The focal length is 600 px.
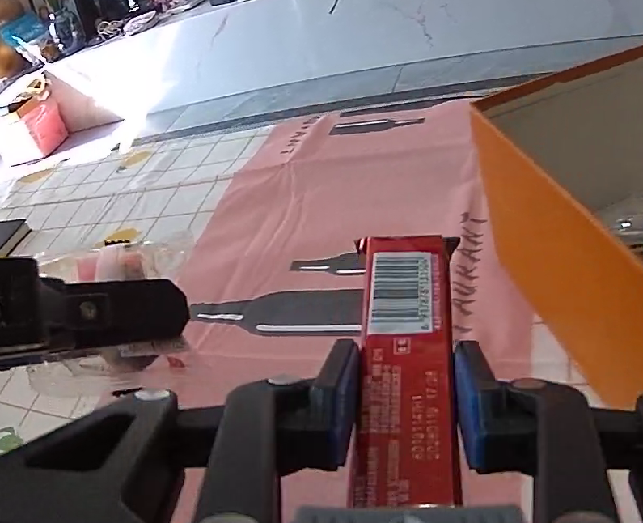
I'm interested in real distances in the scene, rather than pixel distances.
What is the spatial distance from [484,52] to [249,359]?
61.88 inches

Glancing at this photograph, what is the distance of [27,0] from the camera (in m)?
2.175

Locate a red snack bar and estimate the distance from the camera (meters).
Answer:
(406, 338), 0.129 meters

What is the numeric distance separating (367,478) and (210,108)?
200.9 cm

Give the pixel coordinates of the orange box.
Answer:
[579, 265]

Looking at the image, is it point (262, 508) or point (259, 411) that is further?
point (259, 411)

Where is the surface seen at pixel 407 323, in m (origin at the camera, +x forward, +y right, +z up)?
(0.132, 0.019, -0.014)

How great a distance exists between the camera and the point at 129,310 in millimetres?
200

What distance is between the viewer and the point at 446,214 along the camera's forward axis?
1.467ft

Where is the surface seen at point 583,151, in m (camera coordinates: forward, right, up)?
(0.363, 0.169, 0.070)

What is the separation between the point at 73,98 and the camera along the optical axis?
2.212m

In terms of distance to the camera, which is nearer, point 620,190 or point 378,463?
point 378,463

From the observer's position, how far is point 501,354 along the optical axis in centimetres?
32.8

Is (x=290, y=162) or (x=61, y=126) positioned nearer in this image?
(x=290, y=162)

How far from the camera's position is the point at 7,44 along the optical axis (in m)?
2.174

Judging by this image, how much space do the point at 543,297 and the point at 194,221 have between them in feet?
1.144

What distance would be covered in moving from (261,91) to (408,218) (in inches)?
63.95

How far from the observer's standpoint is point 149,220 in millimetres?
591

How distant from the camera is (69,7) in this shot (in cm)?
217.1
